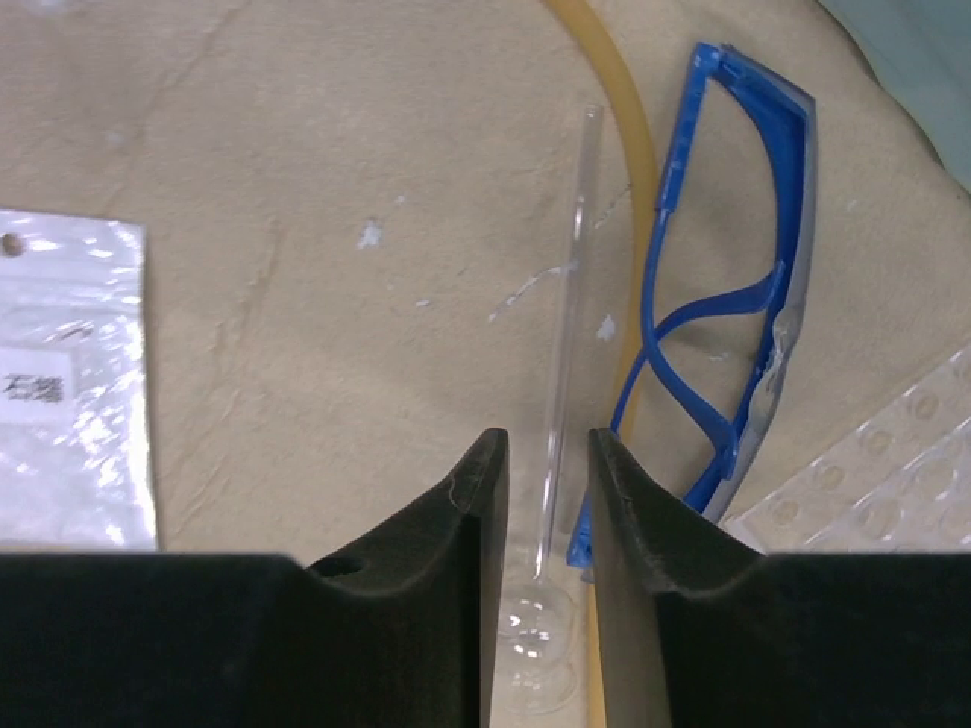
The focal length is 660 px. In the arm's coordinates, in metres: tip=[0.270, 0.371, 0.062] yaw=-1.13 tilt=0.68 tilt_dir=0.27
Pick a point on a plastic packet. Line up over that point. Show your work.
Plastic packet: at (21, 334)
Where the gripper would land: (527, 390)
Gap right in the image ≈ -0.132 m
Gap up in the image ≈ 0.020 m
Image right, in the arm's axes = (cos(yaw), sin(yaw)) = (cos(-1.13), sin(-1.13)) = (0.427, -0.904)
Image up, in the arm's axes = (-sin(yaw), cos(yaw)) = (0.904, 0.427)
Move = gap right × image right + gap up × image up = -0.132 × (0.427, -0.904) + 0.020 × (0.904, 0.427) = (-0.038, 0.128) m
Target = tip + move = (0.270, 0.371) + (-0.038, 0.128) = (0.232, 0.499) m
Length of the move = √((-0.038)² + 0.128²) = 0.134 m
Lined up before moving (within 0.02 m)? 0.134 ≥ 0.02, so no
